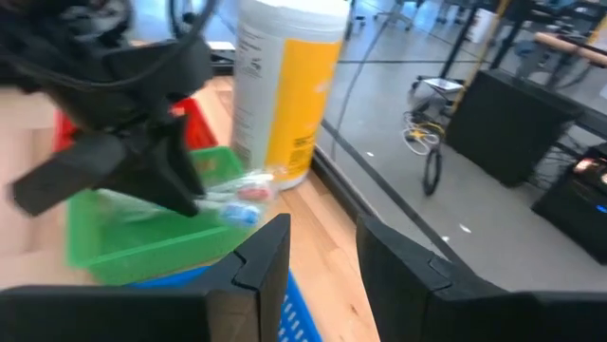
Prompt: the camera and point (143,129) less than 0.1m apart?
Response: no

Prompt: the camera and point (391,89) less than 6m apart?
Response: yes

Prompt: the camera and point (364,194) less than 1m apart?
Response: no

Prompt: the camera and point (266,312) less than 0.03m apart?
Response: no

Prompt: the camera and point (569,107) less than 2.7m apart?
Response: yes

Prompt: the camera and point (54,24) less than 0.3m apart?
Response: yes

